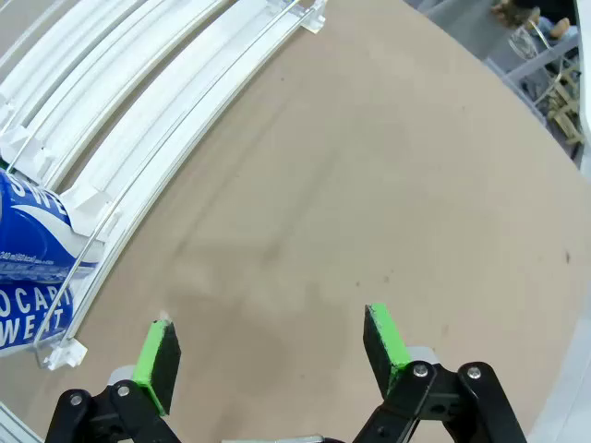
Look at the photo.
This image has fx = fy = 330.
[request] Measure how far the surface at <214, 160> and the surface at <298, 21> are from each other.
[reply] 15.8 centimeters
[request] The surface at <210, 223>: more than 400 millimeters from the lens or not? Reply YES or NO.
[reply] NO
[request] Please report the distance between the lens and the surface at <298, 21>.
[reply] 27.6 centimeters
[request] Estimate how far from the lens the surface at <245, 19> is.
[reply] 27.0 centimeters
